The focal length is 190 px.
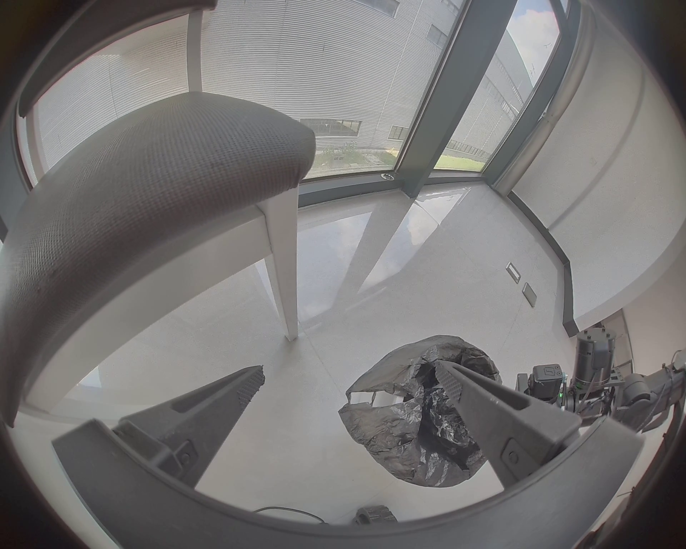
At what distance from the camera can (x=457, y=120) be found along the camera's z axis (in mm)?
563

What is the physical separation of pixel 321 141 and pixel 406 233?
19.48 inches

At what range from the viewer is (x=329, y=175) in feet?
2.389

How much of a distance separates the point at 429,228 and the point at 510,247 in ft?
2.475

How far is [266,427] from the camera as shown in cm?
32.0

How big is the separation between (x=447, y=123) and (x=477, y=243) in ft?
2.047

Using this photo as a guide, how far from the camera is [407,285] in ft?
1.993

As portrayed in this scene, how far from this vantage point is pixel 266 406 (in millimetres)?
345

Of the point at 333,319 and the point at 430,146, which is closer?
the point at 333,319

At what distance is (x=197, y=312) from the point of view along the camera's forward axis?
1.333ft

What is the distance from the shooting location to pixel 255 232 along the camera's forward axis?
11.6 centimetres

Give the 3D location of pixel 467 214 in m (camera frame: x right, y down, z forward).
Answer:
(0.797, -0.389, 1.013)

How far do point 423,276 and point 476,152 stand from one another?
1475mm

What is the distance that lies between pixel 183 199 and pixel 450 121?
0.948 meters

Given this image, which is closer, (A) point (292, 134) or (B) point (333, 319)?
(A) point (292, 134)

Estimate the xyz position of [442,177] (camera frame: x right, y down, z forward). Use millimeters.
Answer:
(669, -665, 1071)

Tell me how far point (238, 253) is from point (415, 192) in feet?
3.269

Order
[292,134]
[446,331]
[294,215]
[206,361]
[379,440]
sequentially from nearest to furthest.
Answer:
[292,134], [294,215], [379,440], [206,361], [446,331]

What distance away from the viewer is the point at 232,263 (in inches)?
4.64

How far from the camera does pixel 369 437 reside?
19.6cm

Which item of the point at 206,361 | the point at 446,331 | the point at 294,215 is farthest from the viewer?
the point at 446,331

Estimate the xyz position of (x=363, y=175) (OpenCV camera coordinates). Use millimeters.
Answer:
(93, -467, 796)

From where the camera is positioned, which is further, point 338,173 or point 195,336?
point 338,173
